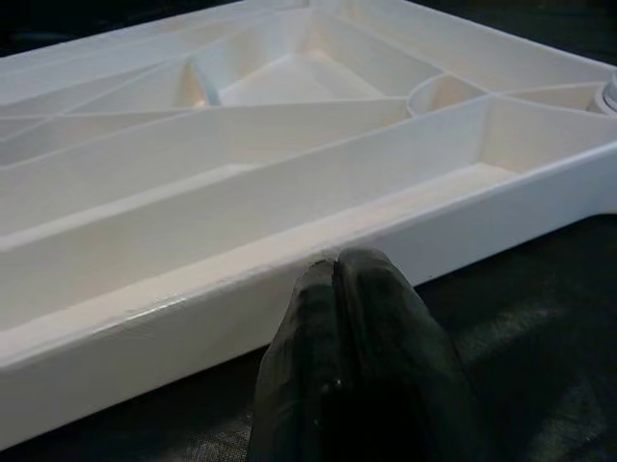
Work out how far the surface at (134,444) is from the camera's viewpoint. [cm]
Maybe 9.7 cm.

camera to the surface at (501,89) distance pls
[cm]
It's about 15.5 cm away.

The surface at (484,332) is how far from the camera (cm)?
The camera is 10.7 cm from the surface at (484,332).

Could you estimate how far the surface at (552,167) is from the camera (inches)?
The camera is 4.2 in from the surface at (552,167).

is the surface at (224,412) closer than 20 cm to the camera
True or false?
true

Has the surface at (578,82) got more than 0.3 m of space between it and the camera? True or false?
false

